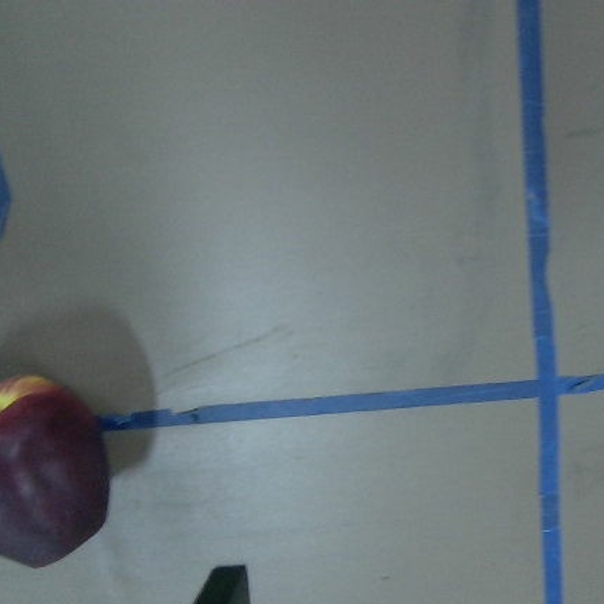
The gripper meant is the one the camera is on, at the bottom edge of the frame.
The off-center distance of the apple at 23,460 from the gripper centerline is 6.7 inches left.
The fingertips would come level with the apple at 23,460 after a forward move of 4.7 inches.
